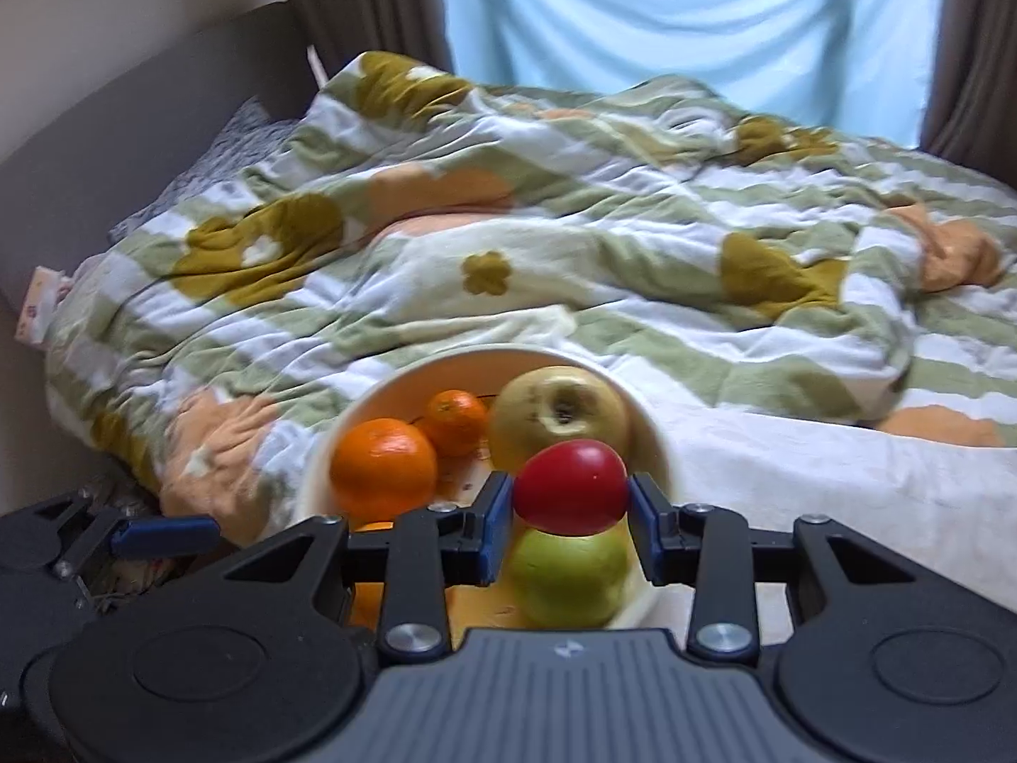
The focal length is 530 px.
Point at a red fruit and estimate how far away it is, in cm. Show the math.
Position in the image: (571, 488)
Edges: (513, 488), (628, 488)
Span in the image = 628 − 513 = 115 px
Physical span ≈ 3.0 cm
Depth = focal length × physical span / span in the image = 530 × 3.0 / 115 = 13.8 cm
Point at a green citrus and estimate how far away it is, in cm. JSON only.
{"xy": [569, 576], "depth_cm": 19.8}
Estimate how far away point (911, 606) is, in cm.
5.5
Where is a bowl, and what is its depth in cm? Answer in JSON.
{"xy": [326, 449], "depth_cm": 27.0}
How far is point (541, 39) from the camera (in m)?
1.263
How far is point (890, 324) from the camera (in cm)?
51.9
